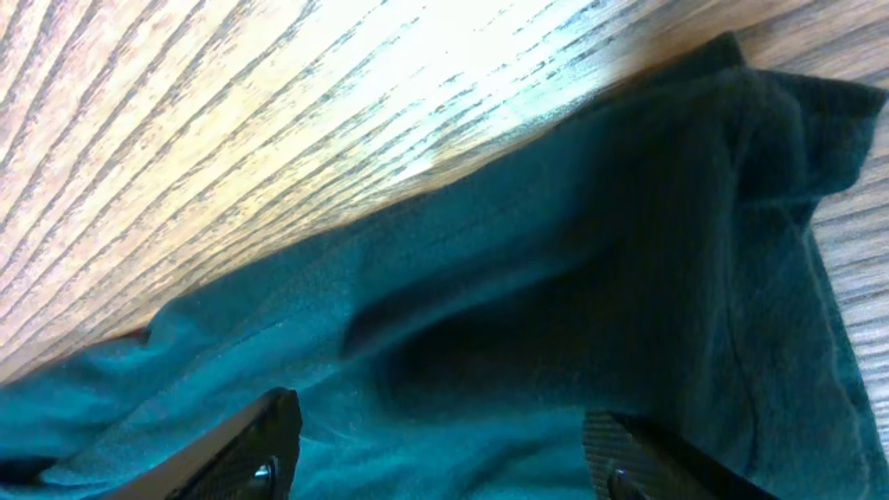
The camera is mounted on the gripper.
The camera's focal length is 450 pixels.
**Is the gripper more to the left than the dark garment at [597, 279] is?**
yes

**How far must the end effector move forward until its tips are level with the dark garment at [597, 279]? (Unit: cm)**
2.7cm

